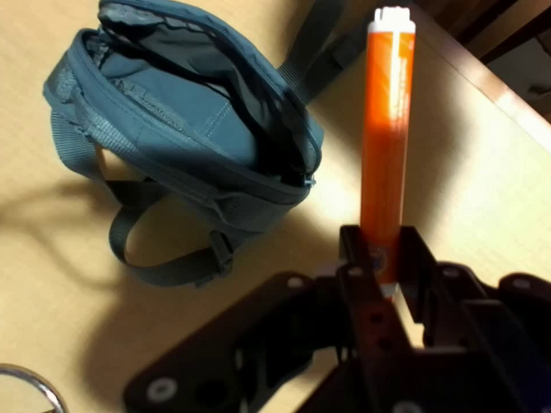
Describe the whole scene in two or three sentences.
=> A black gripper holds an orange marker-like object with a white end over a light tan surface. Beside it lies a blue-grey bag with its zip undone and its straps spread out. Part of a curved metal object shows at the lower left, and shadows fall across the surface.
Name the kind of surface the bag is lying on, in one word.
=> Table
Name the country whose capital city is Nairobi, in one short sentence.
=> Nairobi is the capital of Kenya.
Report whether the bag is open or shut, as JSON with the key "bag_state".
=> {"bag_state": "open"}
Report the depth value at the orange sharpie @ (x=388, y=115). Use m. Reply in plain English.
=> Estimated at 0.148 m.
